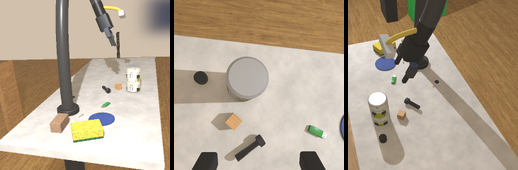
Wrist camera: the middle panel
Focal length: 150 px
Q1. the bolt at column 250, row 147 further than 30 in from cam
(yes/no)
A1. no

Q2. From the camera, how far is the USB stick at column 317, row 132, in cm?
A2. 34.9 cm

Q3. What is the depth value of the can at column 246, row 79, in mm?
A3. 219 mm

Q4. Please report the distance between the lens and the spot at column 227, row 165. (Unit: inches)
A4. 12.1 in

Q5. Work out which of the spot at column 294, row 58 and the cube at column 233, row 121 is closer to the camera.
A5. the cube at column 233, row 121

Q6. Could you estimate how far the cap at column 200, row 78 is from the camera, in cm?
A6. 30.6 cm

